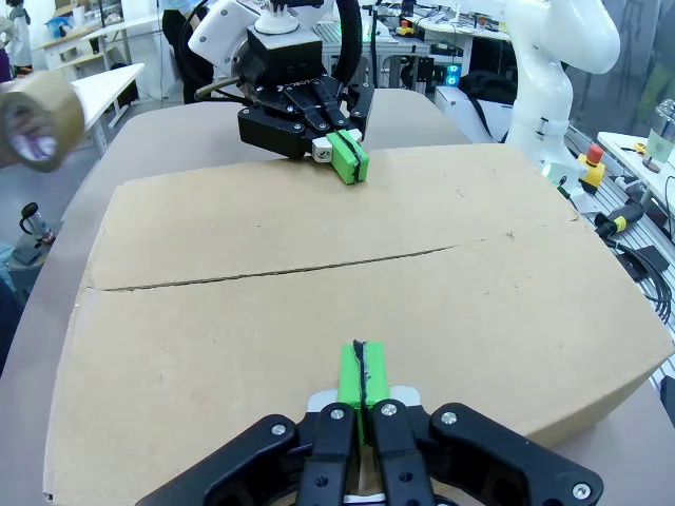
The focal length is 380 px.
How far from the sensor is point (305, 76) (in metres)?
0.31

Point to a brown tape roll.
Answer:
(37,116)

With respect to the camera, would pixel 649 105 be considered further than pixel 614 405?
Yes

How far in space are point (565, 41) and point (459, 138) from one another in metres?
0.26

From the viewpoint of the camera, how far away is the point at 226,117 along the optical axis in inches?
24.55

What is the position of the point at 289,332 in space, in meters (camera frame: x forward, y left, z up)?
(0.176, 0.021, -0.035)

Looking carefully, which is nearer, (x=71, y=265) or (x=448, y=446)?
(x=448, y=446)

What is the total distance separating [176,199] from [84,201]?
0.29m

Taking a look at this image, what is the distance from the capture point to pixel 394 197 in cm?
26.3

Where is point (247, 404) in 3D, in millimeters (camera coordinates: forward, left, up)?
(150, 37, -62)

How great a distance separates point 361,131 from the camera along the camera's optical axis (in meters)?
0.29

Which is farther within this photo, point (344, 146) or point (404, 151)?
point (404, 151)

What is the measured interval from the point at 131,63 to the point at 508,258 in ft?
11.86

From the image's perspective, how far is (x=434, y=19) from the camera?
1.88m

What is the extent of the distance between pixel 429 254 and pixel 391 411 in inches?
5.26

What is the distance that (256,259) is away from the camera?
217 millimetres

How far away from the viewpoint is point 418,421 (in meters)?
0.10

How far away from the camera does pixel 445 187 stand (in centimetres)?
27.3
